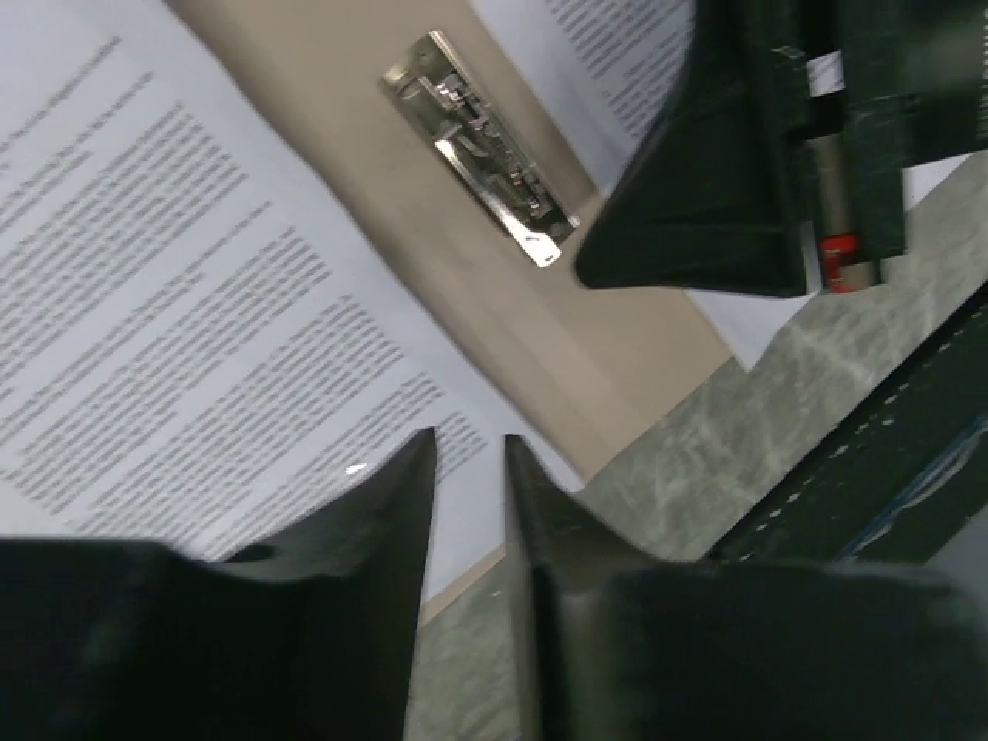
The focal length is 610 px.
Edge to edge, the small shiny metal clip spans 2.8 cm.
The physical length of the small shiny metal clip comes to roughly 10.2 cm.
